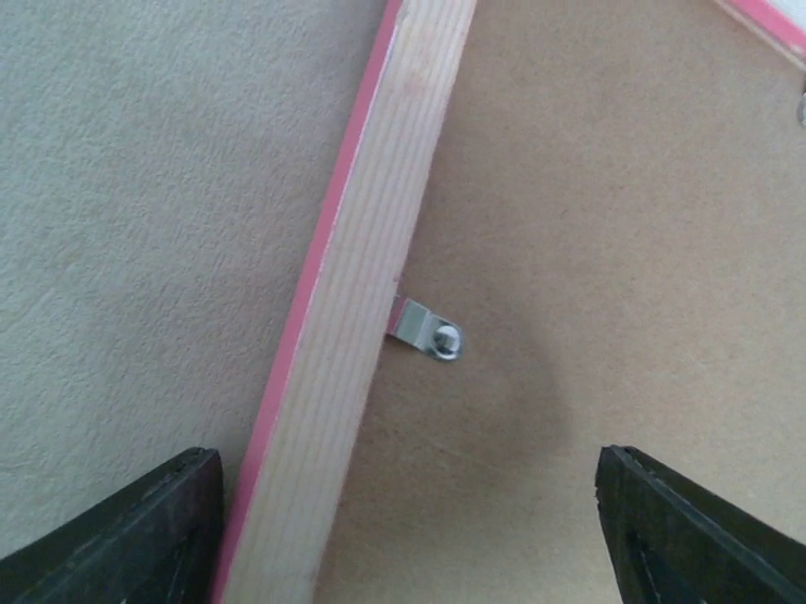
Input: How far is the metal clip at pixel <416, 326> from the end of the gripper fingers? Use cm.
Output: 3.4 cm
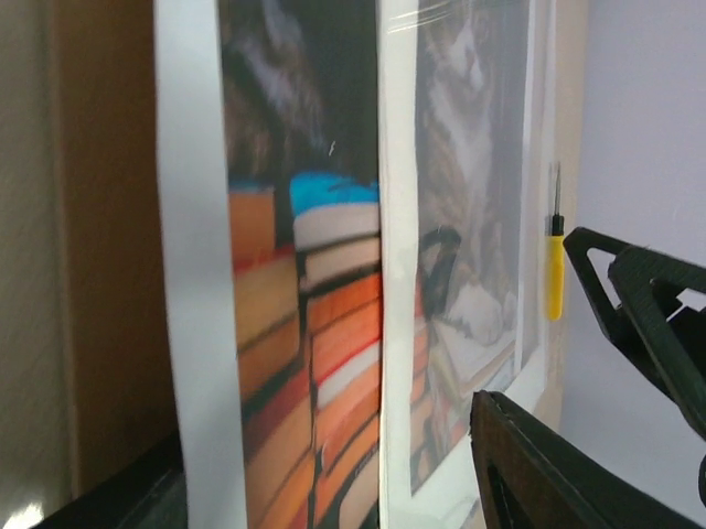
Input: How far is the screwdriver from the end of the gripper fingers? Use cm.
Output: 35.2 cm
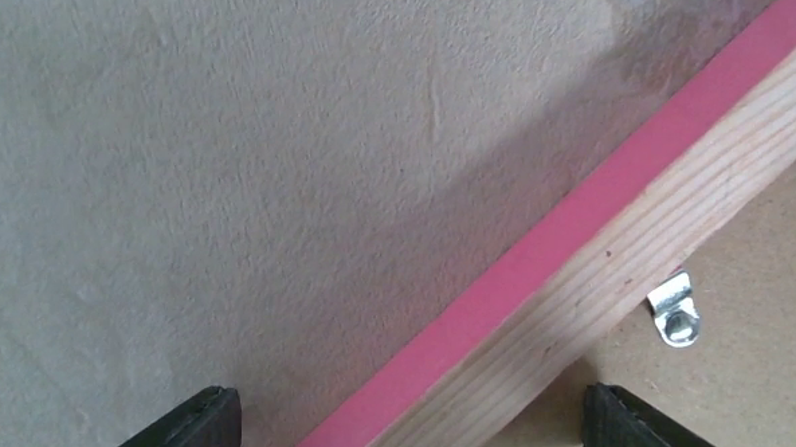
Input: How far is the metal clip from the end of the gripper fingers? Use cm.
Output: 5.1 cm
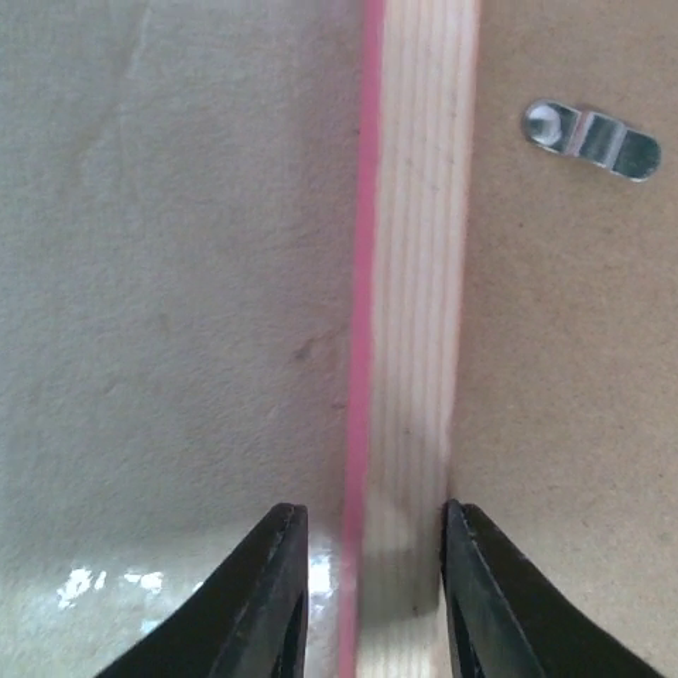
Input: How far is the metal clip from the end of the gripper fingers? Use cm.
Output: 8.0 cm
